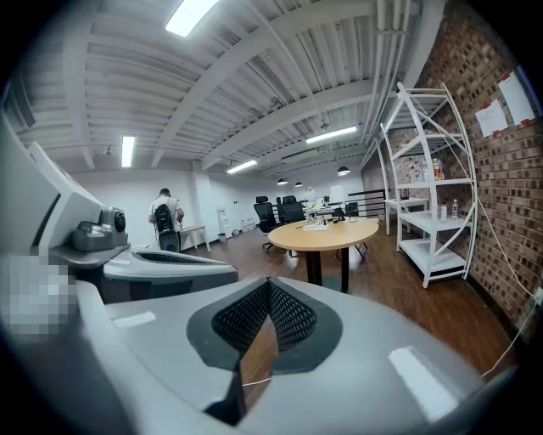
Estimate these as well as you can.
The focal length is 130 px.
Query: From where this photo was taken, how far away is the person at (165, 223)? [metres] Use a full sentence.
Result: From the viewpoint of this photo, the person at (165, 223) is 1.619 metres away.
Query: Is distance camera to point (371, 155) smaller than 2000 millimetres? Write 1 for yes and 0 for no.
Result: 0
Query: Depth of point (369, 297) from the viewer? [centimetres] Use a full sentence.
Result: Seen from the camera, point (369, 297) lies at a depth of 93.9 centimetres.
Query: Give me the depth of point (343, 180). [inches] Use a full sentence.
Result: The camera sees point (343, 180) at a depth of 200.0 inches.
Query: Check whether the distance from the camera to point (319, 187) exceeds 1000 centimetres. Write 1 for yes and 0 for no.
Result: 0
